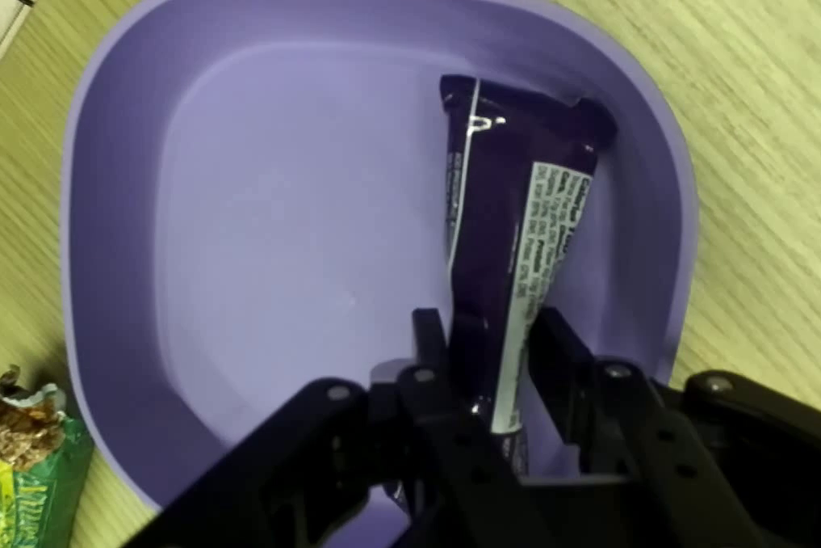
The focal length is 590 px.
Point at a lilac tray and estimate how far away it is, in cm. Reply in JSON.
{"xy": [261, 203], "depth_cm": 20.2}
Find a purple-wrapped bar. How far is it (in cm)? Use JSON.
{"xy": [495, 203], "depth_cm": 13.9}
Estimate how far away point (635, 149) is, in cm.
15.3
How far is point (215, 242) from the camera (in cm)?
21.1
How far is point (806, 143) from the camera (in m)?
0.156
